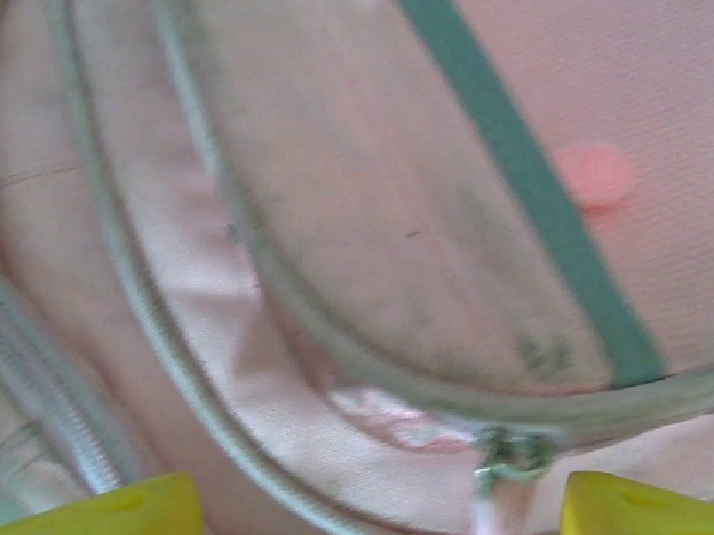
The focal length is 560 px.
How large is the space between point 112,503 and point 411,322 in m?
0.05

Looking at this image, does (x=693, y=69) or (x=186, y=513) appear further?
(x=693, y=69)

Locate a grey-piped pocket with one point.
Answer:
(385, 240)

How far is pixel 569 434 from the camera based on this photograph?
0.09 metres

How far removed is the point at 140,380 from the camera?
0.14 metres

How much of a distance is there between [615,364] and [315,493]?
2.78 inches

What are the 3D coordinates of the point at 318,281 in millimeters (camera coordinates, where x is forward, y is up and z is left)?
(98, -3, 7)

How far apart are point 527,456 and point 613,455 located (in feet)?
0.13

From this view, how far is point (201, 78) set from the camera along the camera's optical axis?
0.12 metres

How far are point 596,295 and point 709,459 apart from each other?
0.185 feet

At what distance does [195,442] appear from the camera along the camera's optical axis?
136 mm

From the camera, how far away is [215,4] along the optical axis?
0.412ft

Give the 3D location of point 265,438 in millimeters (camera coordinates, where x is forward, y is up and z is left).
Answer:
(124, -39, 21)

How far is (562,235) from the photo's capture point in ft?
0.33

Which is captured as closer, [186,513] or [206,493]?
[186,513]

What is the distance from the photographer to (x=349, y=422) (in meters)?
0.12

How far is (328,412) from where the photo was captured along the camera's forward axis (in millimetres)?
123
